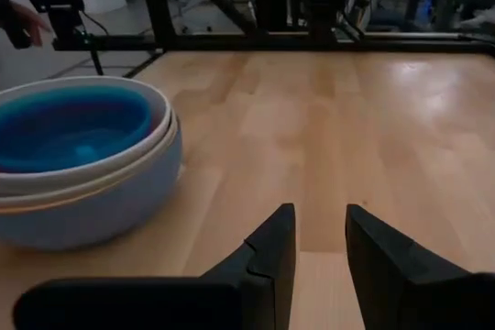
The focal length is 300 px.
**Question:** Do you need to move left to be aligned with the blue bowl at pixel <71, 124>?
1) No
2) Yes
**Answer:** 2

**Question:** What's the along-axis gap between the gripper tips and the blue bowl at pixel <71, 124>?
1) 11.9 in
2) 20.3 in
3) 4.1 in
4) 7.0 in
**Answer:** 4

